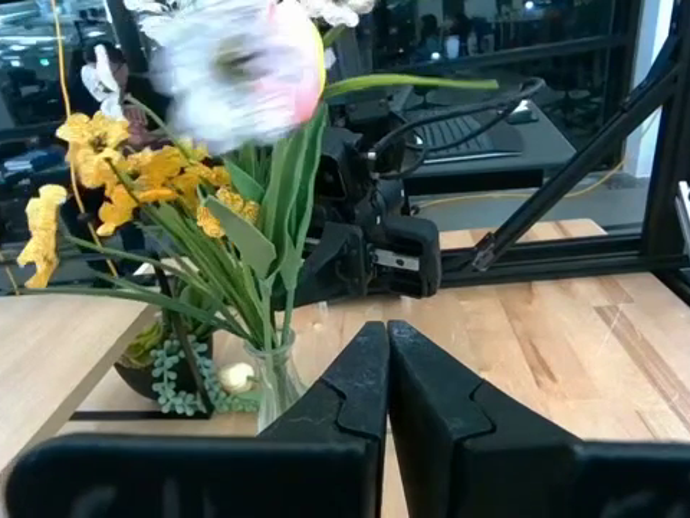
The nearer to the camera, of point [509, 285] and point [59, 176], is point [509, 285].
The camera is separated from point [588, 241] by 62.7cm.
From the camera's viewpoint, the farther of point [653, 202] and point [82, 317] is point [653, 202].
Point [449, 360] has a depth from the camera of 8.4cm.
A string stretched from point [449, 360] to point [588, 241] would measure 62.4cm.
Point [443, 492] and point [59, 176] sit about 216.2cm from each other.
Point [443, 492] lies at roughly 6.4cm from the camera.
